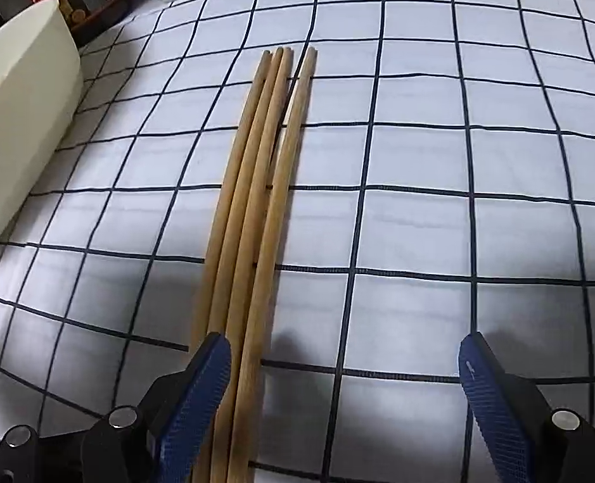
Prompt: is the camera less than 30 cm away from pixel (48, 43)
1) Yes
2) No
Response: 1

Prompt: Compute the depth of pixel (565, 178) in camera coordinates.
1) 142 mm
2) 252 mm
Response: 1

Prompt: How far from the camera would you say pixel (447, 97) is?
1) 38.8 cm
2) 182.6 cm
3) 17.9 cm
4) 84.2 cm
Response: 3

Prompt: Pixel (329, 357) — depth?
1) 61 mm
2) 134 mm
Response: 2

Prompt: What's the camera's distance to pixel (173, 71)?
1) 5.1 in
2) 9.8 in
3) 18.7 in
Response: 2

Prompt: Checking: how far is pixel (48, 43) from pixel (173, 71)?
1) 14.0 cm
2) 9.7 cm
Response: 2

